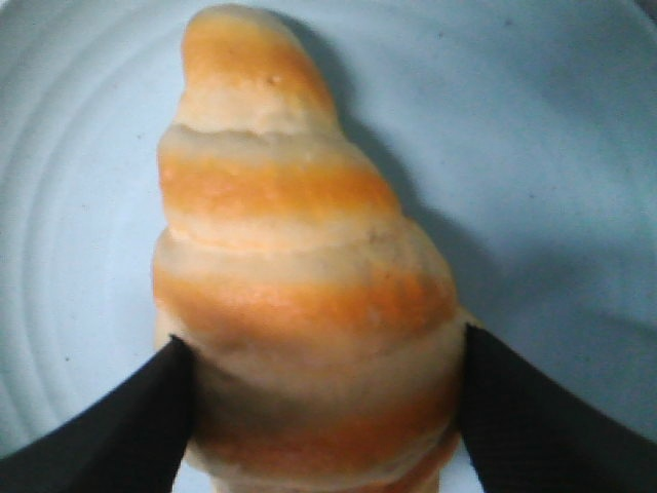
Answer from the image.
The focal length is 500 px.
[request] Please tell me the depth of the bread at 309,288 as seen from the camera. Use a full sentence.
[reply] The estimated depth of the bread at 309,288 from the camera is 3.9in.
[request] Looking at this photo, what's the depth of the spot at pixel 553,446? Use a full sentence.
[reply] Seen from the camera, the spot at pixel 553,446 lies at a depth of 2.9in.
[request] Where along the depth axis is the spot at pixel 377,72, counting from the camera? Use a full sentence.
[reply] The spot at pixel 377,72 is at a depth of 5.0in.
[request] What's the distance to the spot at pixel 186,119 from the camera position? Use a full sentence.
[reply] In this image, the depth of the spot at pixel 186,119 is roughly 4.4in.
